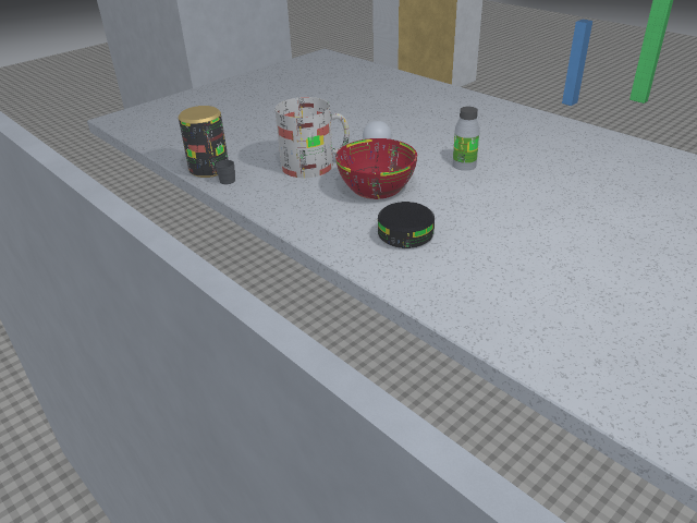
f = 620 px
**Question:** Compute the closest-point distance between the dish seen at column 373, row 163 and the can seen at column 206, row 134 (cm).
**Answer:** Approx. 21.4cm.

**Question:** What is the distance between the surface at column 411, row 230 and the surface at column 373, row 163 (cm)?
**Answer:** Approx. 25.0cm.

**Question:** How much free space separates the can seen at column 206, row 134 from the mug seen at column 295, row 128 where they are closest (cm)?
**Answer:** Approx. 9.6cm.

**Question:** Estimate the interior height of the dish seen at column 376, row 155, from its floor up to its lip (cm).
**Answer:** Approx. 5.3cm.

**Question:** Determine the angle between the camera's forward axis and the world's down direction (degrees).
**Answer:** Approx. 55 degrees.

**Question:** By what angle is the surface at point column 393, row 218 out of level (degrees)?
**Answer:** Approx. 0 degrees.

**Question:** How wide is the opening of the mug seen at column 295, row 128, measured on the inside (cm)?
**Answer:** Approx. 9.3cm.

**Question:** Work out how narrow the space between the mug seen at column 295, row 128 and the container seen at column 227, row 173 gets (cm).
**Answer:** Approx. 8.4cm.

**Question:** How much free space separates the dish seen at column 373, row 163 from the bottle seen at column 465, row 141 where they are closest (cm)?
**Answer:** Approx. 8.8cm.

